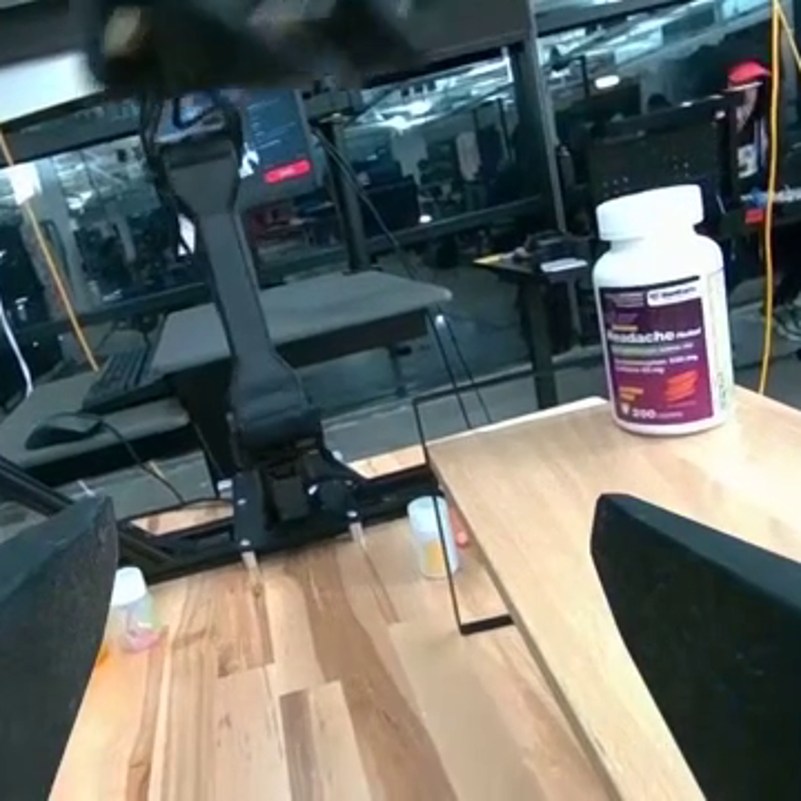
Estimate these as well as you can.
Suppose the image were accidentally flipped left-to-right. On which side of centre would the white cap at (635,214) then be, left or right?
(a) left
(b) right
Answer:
a
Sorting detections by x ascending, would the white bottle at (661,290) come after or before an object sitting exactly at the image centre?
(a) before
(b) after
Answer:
b
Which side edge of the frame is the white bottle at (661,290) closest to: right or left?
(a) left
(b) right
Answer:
b
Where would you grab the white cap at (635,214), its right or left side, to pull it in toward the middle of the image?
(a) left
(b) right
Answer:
a
